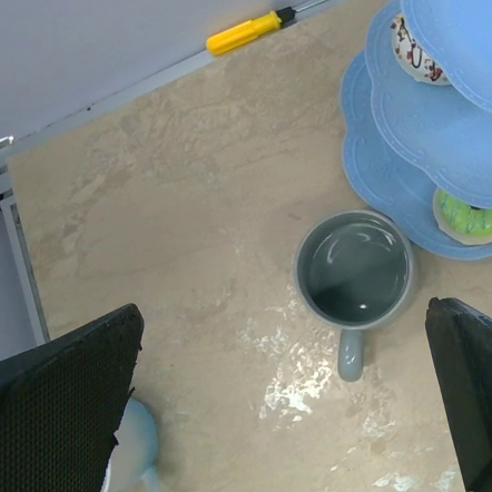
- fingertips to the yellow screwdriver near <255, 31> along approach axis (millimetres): 408
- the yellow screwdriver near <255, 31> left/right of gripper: left
